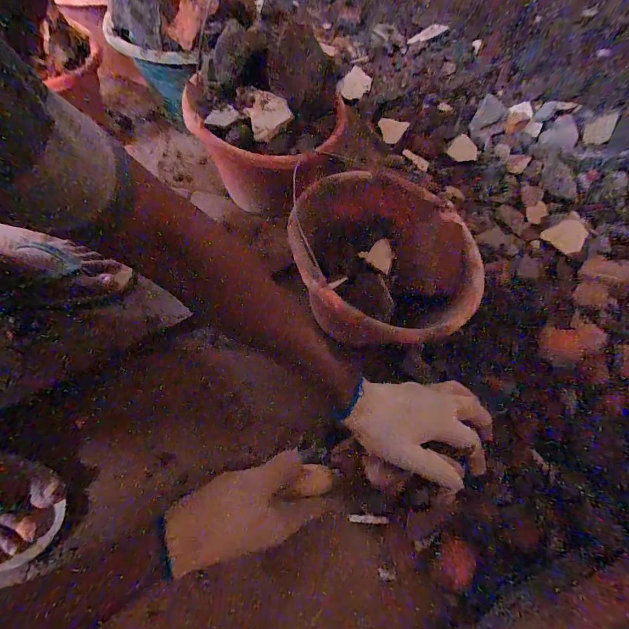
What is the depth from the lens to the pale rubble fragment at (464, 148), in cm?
66.9
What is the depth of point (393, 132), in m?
0.711
